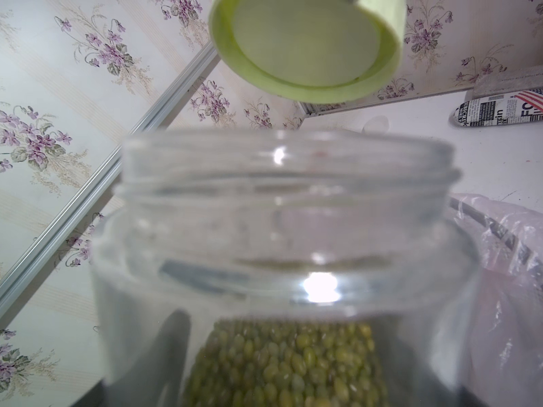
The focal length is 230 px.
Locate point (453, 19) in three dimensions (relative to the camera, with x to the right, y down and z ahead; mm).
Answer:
(441, -417, 531)

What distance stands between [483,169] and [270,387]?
0.557 metres

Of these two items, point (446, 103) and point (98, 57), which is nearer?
point (98, 57)

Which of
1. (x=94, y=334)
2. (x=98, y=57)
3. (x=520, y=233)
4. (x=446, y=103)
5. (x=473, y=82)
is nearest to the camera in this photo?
(x=520, y=233)

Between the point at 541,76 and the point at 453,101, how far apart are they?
0.146 metres

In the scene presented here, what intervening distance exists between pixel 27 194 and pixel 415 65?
38.05 inches

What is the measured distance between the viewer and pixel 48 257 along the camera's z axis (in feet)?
1.491

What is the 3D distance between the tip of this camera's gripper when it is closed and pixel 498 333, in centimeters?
16.4

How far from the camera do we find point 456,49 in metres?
0.572

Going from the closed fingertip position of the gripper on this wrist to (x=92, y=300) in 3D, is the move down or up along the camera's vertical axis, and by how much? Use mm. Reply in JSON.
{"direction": "down", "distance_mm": 149}

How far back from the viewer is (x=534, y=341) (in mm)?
130

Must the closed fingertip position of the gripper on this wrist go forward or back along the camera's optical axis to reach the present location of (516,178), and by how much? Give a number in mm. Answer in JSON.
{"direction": "forward", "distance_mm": 300}

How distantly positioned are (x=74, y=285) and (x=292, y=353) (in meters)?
0.602

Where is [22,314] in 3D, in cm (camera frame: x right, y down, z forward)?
(-46.3, 19.4, 44.4)

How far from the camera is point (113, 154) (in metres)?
0.515

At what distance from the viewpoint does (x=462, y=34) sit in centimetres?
54.5

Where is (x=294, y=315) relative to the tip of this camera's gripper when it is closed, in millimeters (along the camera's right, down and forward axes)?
(17, 41, 103)

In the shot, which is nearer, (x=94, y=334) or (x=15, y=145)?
(x=15, y=145)

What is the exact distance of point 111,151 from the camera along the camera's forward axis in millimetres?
517

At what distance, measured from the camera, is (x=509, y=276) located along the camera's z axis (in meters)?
0.144

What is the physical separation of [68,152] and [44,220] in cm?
13.1

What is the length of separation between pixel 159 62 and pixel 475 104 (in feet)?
2.402

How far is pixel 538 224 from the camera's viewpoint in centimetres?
14.3

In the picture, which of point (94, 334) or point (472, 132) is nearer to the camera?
point (472, 132)

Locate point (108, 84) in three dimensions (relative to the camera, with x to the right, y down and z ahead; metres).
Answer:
(-0.352, -0.242, 0.505)

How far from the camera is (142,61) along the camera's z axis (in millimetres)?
542

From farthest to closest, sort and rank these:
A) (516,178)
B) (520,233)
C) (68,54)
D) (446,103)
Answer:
1. (446,103)
2. (68,54)
3. (516,178)
4. (520,233)
